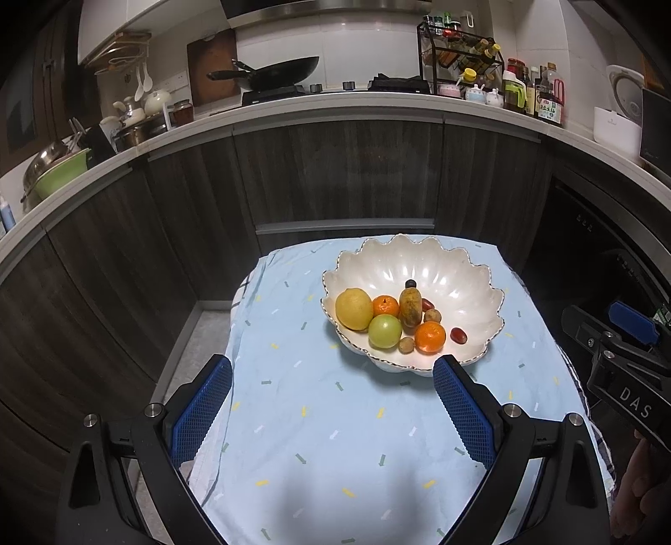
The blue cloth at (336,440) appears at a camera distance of 10.6 in.
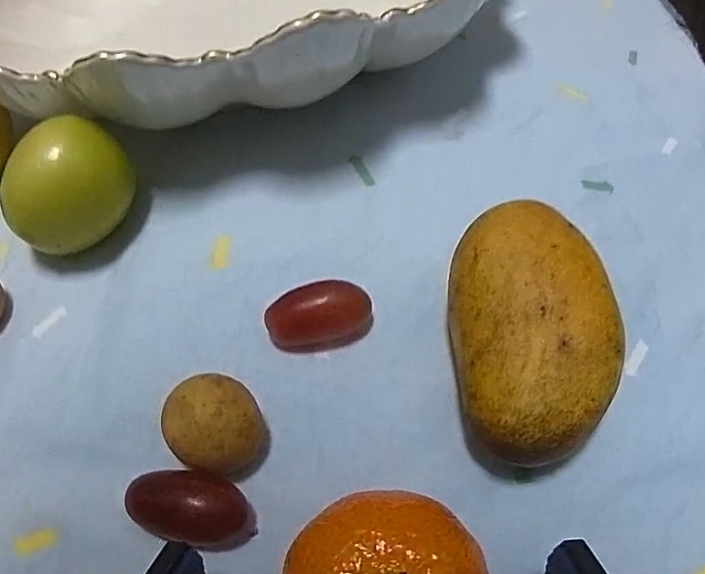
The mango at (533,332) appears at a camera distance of 5.4 in.
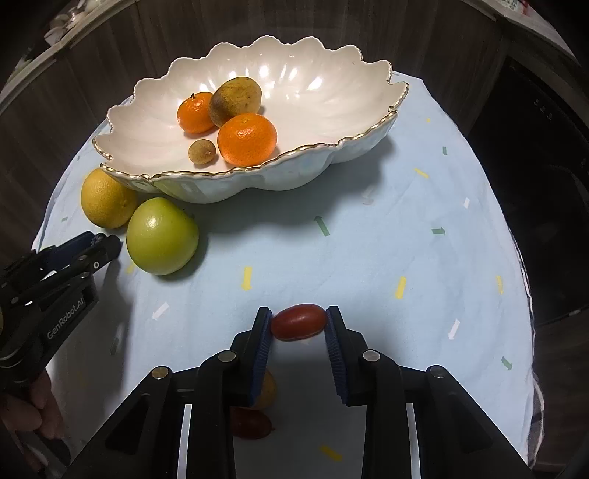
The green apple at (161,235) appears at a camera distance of 4.2 in.
